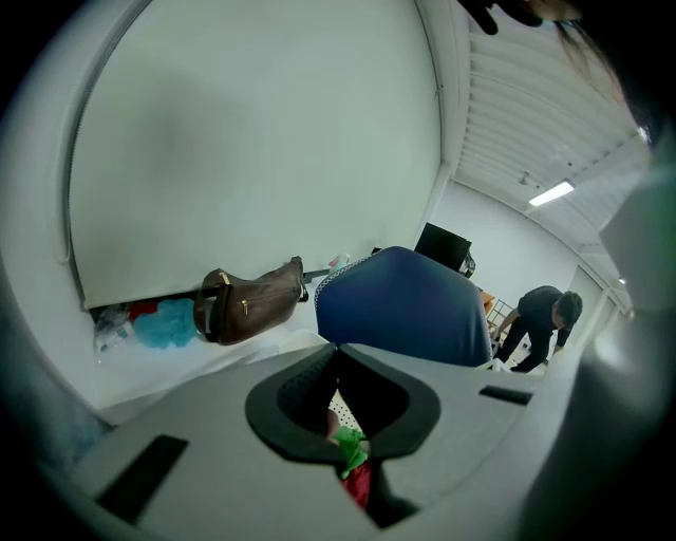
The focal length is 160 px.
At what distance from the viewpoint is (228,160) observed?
300 millimetres

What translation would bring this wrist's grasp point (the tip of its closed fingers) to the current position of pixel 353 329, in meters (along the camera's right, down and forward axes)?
(0.033, 0.109, 0.284)

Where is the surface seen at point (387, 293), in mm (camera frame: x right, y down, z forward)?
(120, 65, 370)

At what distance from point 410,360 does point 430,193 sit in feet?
11.479

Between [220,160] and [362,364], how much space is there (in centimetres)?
47.1

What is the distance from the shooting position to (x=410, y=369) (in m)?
0.069

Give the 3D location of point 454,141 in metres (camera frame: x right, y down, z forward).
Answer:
(1.913, -2.047, 1.832)

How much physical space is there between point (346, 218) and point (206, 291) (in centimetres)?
72.3

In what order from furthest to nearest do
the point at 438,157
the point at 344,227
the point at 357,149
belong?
1. the point at 438,157
2. the point at 344,227
3. the point at 357,149

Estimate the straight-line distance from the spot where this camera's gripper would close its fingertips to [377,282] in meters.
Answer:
0.284

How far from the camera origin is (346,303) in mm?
384

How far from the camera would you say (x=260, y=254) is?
515 mm

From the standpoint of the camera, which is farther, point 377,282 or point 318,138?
point 318,138

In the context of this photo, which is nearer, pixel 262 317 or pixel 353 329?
pixel 353 329

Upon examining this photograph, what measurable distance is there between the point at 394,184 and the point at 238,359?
1430mm

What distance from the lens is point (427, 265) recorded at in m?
0.371

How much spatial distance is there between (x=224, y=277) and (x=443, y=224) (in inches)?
165.88

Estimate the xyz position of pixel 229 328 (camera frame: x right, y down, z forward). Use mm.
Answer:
(-292, 168, 368)

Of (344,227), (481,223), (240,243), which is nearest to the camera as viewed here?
(240,243)

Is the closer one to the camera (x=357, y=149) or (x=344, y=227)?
(x=357, y=149)

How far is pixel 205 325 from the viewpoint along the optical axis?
0.333 m

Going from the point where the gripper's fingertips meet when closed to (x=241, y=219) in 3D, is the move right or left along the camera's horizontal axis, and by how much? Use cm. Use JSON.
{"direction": "left", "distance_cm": 28.2}

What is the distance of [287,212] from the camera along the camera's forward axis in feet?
1.740

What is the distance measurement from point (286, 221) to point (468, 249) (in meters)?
1.300

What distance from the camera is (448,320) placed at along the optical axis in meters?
0.317

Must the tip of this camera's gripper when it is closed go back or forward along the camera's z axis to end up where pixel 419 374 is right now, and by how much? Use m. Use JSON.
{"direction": "back", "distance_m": 0.047}

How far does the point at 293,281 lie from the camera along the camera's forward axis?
0.542 meters
